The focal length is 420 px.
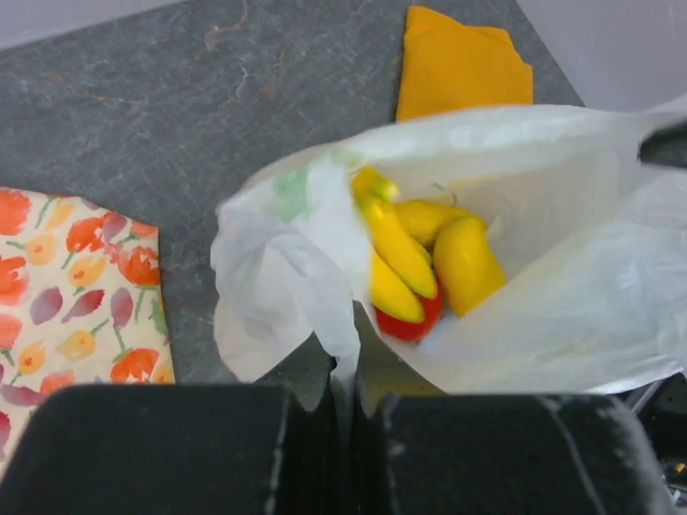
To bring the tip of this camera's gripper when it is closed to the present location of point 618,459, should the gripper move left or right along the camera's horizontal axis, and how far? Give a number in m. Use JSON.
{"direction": "right", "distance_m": 0.021}

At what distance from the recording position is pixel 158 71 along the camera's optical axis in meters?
0.452

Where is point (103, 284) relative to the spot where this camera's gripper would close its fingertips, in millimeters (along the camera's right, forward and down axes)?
(-213, 214, 4)

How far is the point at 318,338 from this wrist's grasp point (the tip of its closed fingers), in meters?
0.042

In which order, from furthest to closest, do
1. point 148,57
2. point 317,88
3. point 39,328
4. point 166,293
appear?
point 317,88 > point 148,57 > point 166,293 > point 39,328

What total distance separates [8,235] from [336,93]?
0.371 meters

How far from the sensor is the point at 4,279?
1.108 feet

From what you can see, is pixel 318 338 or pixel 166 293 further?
pixel 166 293

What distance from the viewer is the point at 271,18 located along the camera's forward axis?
515 millimetres

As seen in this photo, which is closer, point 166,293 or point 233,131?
point 166,293

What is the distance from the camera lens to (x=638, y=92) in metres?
0.649

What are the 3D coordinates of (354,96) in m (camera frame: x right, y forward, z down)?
(0.006, 0.531, -0.206)

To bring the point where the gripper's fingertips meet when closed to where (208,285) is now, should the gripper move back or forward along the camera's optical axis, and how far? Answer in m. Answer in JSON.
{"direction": "forward", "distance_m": 0.272}

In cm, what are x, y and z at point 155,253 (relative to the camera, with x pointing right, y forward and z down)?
(-18.3, 39.4, -0.5)

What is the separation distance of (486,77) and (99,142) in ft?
1.634

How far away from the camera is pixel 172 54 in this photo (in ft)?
1.514

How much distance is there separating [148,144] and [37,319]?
0.644 feet

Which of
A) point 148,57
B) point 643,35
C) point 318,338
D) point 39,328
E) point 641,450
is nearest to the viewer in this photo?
point 641,450

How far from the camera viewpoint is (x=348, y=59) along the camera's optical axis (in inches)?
21.26

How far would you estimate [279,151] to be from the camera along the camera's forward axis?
479 mm

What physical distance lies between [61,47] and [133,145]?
0.403 feet

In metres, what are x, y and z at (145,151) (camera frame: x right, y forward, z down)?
(-0.209, 0.429, -0.110)

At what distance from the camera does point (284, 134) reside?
1.595ft

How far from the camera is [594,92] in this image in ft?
2.264

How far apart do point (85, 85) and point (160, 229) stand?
16.7cm

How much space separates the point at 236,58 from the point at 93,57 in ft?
0.482

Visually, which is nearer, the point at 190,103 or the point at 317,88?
the point at 190,103
